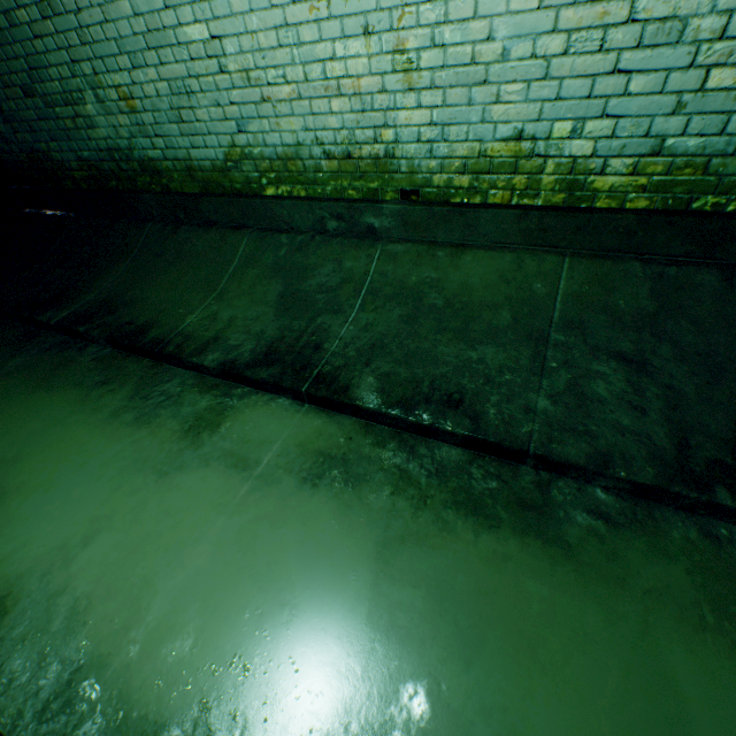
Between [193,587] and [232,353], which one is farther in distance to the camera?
[232,353]

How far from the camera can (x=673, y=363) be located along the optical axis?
1.90 m

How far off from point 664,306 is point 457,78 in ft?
5.68

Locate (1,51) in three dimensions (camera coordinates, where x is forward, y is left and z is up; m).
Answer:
(3.32, 3.30, 2.86)

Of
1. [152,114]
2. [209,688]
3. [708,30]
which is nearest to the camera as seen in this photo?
[209,688]

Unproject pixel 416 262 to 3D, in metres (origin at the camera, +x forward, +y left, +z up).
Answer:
(2.60, -0.35, 0.74)

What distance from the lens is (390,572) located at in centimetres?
149

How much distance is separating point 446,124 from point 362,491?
7.27ft

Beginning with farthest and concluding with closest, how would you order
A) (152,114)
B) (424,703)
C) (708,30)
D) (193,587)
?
(152,114), (708,30), (193,587), (424,703)

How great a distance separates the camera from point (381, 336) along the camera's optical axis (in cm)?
239

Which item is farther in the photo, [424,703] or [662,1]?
[662,1]

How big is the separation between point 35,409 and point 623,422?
3520 mm

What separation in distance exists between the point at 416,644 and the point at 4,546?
1.96 metres

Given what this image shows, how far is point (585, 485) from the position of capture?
168 centimetres

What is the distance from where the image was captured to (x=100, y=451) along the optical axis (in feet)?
7.00

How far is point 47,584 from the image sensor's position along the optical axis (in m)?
1.59

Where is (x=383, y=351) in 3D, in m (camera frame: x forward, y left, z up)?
(2.30, -0.10, 0.10)

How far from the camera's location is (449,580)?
145 cm

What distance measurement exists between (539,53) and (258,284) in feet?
7.44

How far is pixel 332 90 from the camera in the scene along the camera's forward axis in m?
2.41

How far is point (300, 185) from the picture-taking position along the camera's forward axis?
9.71 ft

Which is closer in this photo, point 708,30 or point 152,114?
point 708,30

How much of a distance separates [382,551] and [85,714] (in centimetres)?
114
